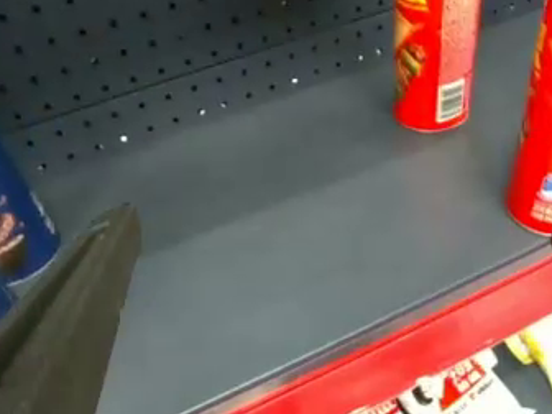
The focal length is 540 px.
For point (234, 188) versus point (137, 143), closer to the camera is point (234, 188).
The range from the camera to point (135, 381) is 31.2cm.
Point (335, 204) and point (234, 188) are 9.0cm apart.
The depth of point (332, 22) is 53.0cm.
